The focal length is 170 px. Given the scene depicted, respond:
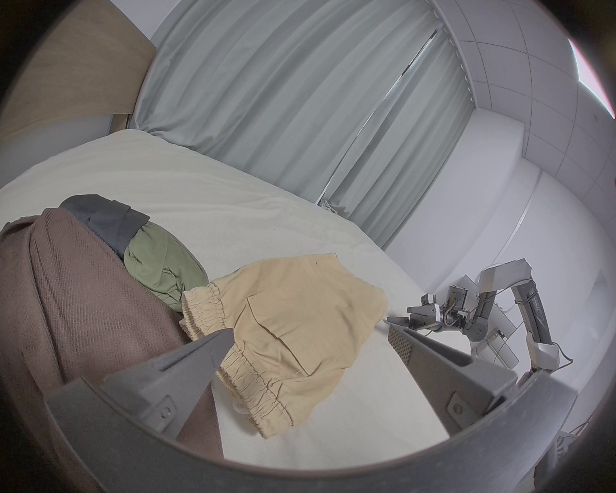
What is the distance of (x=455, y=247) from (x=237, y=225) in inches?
92.70

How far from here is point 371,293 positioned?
44.7cm

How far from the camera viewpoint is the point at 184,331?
14.0 cm

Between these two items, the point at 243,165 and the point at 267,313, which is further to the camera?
the point at 243,165

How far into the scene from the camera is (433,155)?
150.8 cm

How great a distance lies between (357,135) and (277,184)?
0.735 m

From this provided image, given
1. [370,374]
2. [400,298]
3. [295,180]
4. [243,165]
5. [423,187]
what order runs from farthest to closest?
[423,187], [295,180], [243,165], [400,298], [370,374]

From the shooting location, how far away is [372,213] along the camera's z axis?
1.788 meters

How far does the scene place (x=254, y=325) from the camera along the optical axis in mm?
182

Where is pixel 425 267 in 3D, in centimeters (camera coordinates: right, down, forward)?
(150.2, 26.7, 185.5)

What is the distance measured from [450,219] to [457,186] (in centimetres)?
44.5

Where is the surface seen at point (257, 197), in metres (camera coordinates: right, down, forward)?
(-0.214, -0.211, 0.673)

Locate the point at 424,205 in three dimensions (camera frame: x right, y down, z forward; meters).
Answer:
(1.514, -0.544, 1.864)

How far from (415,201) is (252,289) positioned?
230.1 cm

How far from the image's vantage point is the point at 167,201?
0.295 m

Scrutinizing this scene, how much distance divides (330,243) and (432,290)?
6.593 feet

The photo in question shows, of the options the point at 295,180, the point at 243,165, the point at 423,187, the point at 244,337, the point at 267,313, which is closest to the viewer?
the point at 244,337

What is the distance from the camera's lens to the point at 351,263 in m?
0.635

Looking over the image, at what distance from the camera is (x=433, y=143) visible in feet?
4.620

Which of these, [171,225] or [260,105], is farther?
[260,105]

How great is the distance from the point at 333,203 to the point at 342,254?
3.030 ft

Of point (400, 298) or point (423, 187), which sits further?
point (423, 187)

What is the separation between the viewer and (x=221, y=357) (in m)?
0.078
